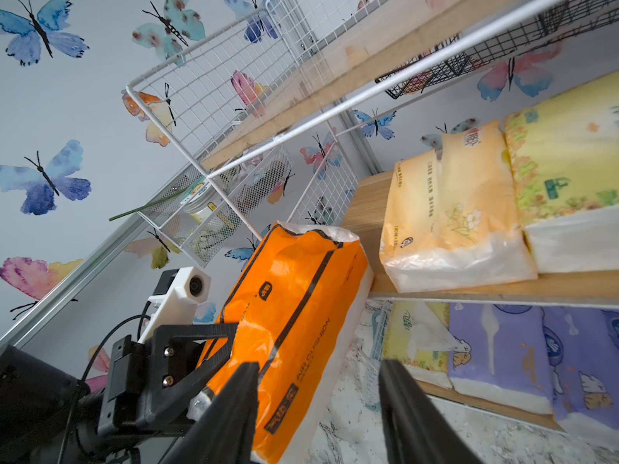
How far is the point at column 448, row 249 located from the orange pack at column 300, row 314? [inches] 4.3 in
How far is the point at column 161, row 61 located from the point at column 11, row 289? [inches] 18.5 in
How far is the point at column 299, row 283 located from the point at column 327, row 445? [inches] 15.1 in
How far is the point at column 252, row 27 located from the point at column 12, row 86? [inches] 18.2 in
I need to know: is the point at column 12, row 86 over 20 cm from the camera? Yes.
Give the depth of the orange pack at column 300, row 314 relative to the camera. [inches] I'd estimate 6.5 in.
